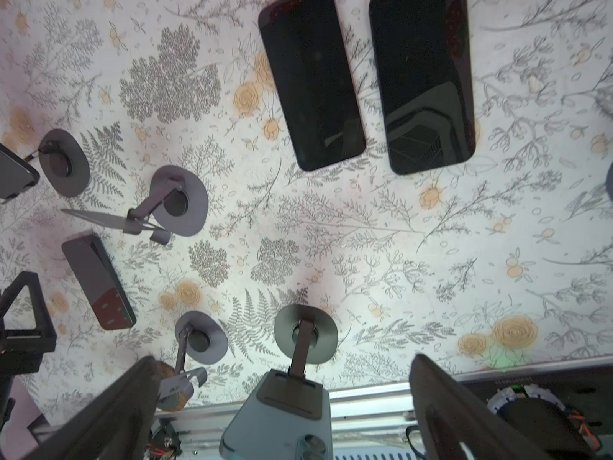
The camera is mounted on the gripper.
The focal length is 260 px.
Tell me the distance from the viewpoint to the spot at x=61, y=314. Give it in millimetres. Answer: Approx. 417 millimetres.
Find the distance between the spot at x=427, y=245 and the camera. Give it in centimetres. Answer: Approx. 28.2 centimetres.
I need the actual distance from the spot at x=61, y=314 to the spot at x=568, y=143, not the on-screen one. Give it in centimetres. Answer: Approx. 70.6 centimetres.
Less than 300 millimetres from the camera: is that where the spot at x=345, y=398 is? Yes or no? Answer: No.
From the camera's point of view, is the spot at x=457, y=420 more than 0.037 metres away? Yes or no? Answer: Yes.
